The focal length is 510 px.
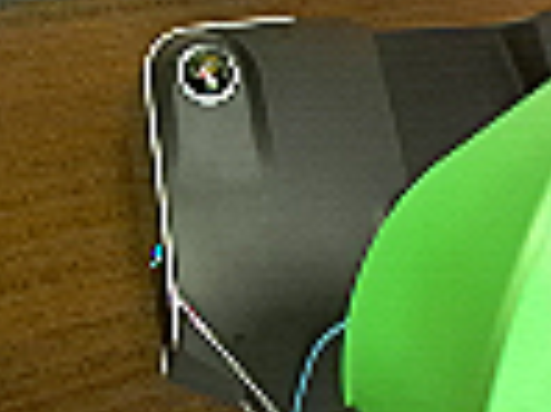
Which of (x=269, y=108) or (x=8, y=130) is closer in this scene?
(x=269, y=108)

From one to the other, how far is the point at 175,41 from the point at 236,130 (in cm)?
10.0

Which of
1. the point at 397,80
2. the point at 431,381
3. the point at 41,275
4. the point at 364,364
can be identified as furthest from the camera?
the point at 41,275

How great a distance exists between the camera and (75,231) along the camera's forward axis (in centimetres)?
66.5

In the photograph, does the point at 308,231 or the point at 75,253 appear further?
the point at 75,253

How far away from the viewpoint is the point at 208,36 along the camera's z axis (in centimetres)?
46.7

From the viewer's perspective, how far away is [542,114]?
112 millimetres

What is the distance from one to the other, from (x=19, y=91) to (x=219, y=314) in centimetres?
49.3

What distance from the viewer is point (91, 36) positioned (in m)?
0.740

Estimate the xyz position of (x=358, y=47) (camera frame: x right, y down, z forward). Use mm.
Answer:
(84, -159, 507)

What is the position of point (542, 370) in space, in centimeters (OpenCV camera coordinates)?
(9.3, 5.7, 17.4)

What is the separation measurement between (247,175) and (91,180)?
12.96 inches

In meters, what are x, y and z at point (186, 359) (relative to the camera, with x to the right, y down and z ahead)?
(-0.071, 0.122, 0.400)

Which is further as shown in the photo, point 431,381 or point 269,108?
point 269,108

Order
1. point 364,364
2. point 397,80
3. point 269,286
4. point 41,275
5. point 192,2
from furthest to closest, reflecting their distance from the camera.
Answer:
1. point 192,2
2. point 41,275
3. point 397,80
4. point 269,286
5. point 364,364

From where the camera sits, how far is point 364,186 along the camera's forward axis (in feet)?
1.532

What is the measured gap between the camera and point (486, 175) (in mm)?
116

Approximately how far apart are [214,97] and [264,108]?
4.7cm

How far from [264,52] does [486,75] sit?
0.870 ft

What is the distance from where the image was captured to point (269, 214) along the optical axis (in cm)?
44.4

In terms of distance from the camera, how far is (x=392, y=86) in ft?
1.788

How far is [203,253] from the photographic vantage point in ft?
1.390

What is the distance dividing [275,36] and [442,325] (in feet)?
1.396
